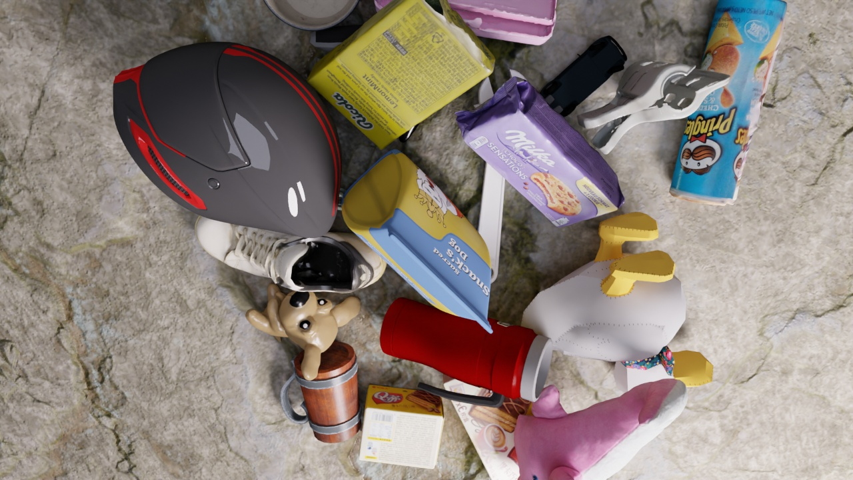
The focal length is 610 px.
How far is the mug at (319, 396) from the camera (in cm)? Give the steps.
Edge pixels: (335, 340), (335, 442)
Real span ≈ 13.6 cm
Span in pixels = 442 - 340 = 102 px
Depth = focal length * real span / span in pixels = 610 * 13.6 / 102 = 81.3 cm
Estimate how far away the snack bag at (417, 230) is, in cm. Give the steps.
Edge pixels: (345, 193), (492, 331)
Real span ≈ 22.1 cm
Span in pixels = sqrt((492 - 345)^2 + (331 - 193)^2) = 202 px
Depth = focal length * real span / span in pixels = 610 * 22.1 / 202 = 66.7 cm
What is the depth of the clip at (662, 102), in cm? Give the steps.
Edge pixels: (591, 141), (729, 77)
Real span ≈ 16.9 cm
Span in pixels = sqrt((729 - 591)^2 + (141 - 77)^2) = 152 px
Depth = focal length * real span / span in pixels = 610 * 16.9 / 152 = 67.8 cm
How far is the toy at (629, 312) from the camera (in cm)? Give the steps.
Edge pixels: (522, 314), (686, 314)
Real span ≈ 20.3 cm
Span in pixels = 686 - 522 = 164 px
Depth = focal length * real span / span in pixels = 610 * 20.3 / 164 = 75.5 cm
